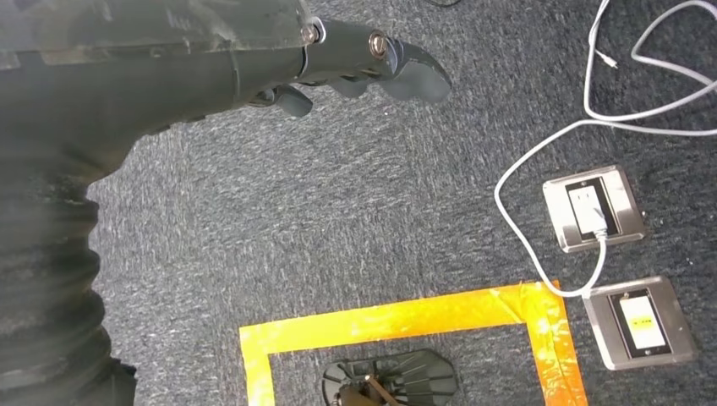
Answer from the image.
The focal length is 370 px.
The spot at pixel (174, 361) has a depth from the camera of 795 mm.
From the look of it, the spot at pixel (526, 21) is 614 mm from the camera.
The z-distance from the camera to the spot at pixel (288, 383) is 695 mm.
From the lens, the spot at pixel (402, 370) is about 609 mm away.
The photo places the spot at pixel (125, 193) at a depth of 886 mm.
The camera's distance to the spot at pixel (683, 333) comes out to 499 mm.
